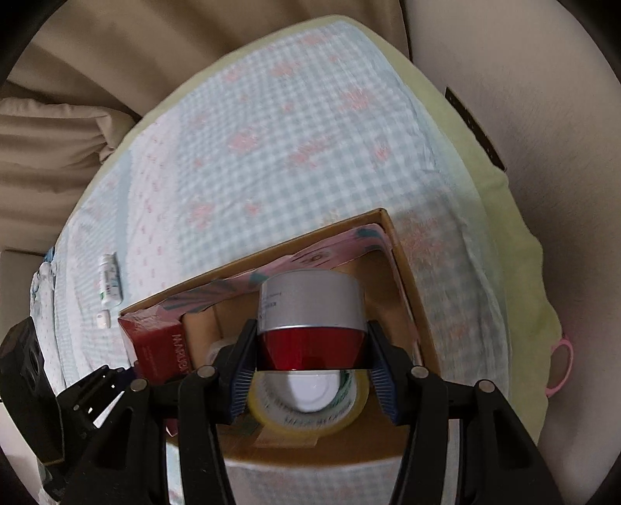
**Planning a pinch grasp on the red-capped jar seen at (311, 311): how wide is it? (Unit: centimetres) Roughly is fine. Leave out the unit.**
5

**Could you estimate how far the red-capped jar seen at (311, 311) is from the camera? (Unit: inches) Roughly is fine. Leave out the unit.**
4

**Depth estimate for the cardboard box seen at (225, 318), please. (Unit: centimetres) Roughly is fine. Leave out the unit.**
27

